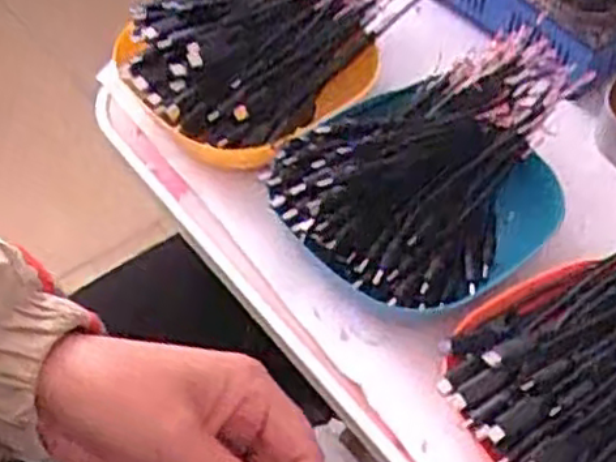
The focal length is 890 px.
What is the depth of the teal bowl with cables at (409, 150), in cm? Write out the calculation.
Edge pixels: (283, 224), (590, 74)
Real span: about 18.5 cm
Span in the image = sqrt((590 - 283)^2 + (224 - 74)^2) = 342 px
Distance from the camera = focal length * real span / span in the image = 890 * 18.5 / 342 = 48.1 cm
